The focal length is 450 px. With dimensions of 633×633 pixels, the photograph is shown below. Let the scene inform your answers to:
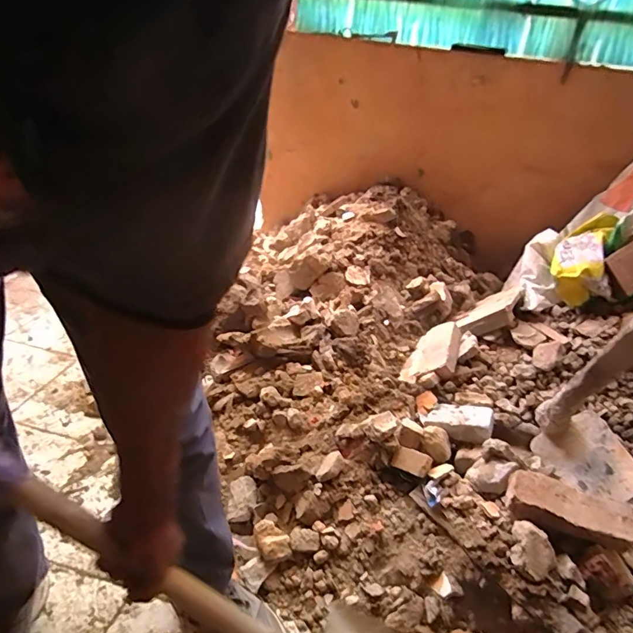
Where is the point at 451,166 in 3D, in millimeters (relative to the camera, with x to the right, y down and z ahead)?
(469, -495, 1606)

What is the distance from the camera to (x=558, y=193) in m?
1.470

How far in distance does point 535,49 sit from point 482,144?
272mm

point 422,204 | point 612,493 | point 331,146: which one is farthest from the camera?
point 331,146

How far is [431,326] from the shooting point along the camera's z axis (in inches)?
49.44

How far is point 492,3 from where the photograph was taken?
1432 mm

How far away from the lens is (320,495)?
2.899 feet

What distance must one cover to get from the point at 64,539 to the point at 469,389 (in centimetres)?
93.5

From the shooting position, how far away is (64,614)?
2.592ft

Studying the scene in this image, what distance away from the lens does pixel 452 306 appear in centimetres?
130.3

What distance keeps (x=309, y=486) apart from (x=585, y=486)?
1.803 ft

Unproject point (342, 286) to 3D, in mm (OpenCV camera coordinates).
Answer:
(79, -73, 1273)

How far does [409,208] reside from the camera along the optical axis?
1474 mm

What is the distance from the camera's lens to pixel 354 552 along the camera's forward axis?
0.813m

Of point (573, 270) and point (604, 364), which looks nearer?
point (604, 364)

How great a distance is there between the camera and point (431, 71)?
4.961 feet

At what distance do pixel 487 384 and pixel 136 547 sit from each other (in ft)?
2.670

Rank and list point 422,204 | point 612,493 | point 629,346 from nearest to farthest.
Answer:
1. point 629,346
2. point 612,493
3. point 422,204

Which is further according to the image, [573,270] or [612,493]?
[573,270]

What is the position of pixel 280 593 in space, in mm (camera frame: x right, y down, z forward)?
(-69, 545, 819)

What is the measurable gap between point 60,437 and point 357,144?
1.278 meters

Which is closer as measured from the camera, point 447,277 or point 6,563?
point 6,563

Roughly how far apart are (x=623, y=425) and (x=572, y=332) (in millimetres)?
245
